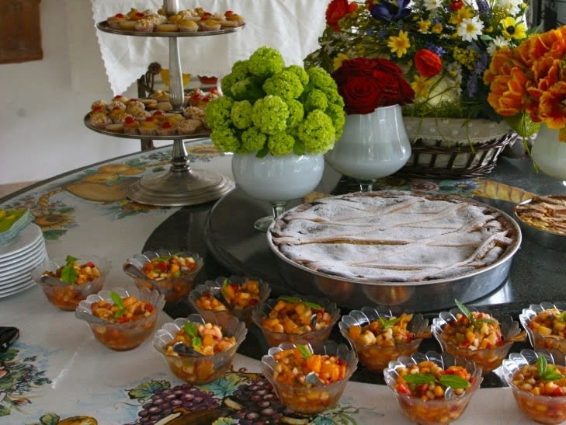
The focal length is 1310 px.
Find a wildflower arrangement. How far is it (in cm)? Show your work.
Pixel: (427, 33)
Edges: (327, 23), (523, 38)
Size in the image = √((523 − 327)² + (38 − 23)²) = 197 px
Real size ≈ 34.1 cm
Distance from the camera = focal length × real size ÷ size in the image = 1310 × 34.1 ÷ 197 = 226.8 cm
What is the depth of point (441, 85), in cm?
227.8
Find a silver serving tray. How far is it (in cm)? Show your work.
Pixel: (403, 290)
Edges: (290, 284), (508, 267)
Size in the image = √((508 − 290)² + (284 − 267)²) = 219 px
Real size ≈ 30.0 cm
Distance from the camera = focal length × real size ÷ size in the image = 1310 × 30.0 ÷ 219 = 179.5 cm
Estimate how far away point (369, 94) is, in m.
2.084
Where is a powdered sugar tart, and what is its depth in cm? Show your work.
Pixel: (396, 237)
Edges: (269, 235), (518, 237)
Size in the image = √((518 − 269)² + (237 − 235)²) = 249 px
Real size ≈ 36.7 cm
Distance from the camera = focal length × real size ÷ size in the image = 1310 × 36.7 ÷ 249 = 193.1 cm
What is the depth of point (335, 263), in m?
1.832
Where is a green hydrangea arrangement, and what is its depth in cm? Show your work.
Pixel: (275, 108)
Edges: (206, 106), (343, 109)
Size in the image = √((343 − 206)² + (109 − 106)²) = 137 px
Real size ≈ 20.8 cm
Distance from the camera = focal length × real size ÷ size in the image = 1310 × 20.8 ÷ 137 = 198.9 cm
